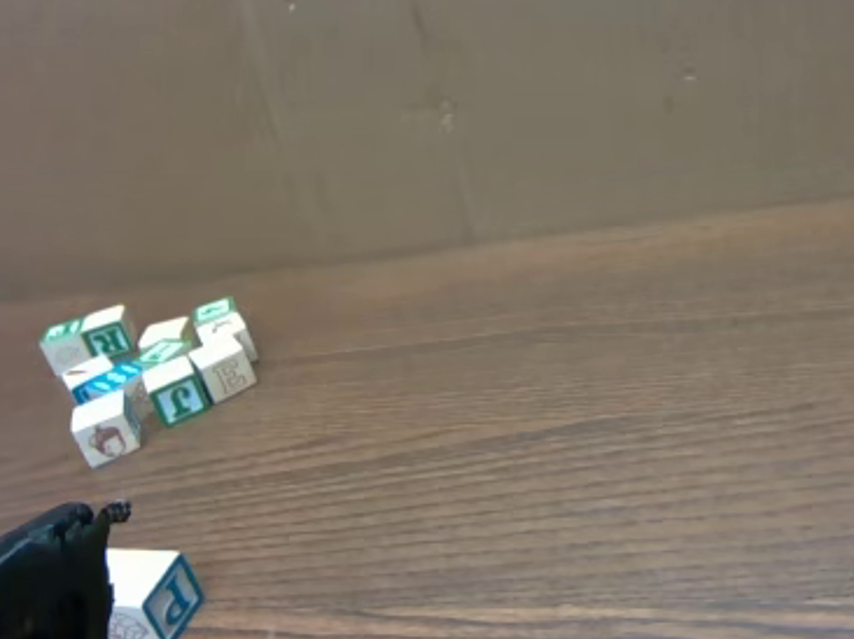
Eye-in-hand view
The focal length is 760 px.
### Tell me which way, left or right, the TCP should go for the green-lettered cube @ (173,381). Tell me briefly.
Left, as far as I can tell.

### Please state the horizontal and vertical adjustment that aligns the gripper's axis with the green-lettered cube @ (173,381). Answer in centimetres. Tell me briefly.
Go 21.4 cm to the left and 19.3 cm down.

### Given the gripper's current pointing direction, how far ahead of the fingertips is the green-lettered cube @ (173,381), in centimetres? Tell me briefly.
Estimated 33.4 cm.

